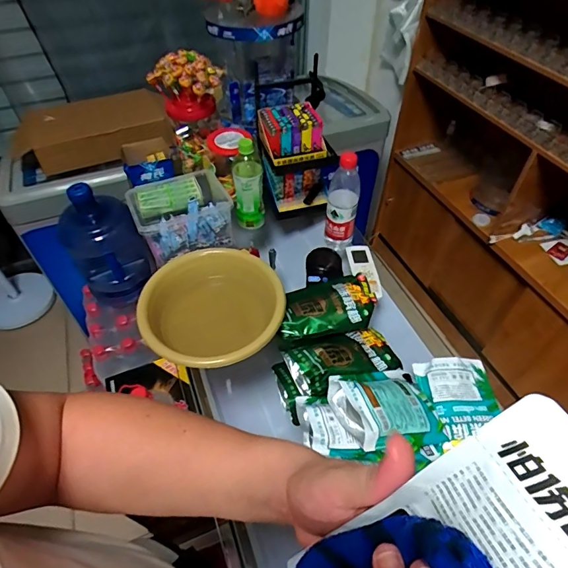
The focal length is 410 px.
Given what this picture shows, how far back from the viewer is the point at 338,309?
74.9cm

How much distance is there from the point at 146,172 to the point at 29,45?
0.89m

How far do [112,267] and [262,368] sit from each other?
53.9 cm

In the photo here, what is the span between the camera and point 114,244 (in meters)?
1.05

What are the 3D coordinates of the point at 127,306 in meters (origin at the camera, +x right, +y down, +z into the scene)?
(-0.466, 0.066, 1.210)

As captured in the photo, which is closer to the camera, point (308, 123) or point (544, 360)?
point (308, 123)

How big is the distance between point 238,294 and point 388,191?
128.1 centimetres

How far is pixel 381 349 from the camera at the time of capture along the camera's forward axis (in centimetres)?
71.5

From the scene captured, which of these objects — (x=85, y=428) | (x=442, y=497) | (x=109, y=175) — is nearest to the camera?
(x=442, y=497)

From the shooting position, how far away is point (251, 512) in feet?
1.01

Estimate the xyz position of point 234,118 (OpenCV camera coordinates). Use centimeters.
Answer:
(-12.7, -42.8, 105.4)

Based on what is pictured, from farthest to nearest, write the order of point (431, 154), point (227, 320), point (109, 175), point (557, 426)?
1. point (431, 154)
2. point (109, 175)
3. point (227, 320)
4. point (557, 426)

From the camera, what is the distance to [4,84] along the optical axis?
4.992ft

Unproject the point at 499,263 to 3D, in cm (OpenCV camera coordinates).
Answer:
(77.2, -7.4, 145.7)

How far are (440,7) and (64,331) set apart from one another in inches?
79.55

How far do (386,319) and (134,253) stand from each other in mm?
727

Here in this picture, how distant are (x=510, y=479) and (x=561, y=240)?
1477 millimetres

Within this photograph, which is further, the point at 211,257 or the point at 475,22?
the point at 475,22

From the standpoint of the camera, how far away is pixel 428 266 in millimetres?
1836

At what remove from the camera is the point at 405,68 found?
153.1 cm

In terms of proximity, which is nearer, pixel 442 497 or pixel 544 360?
pixel 442 497

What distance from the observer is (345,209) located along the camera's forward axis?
845 millimetres

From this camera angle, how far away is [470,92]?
1378 millimetres
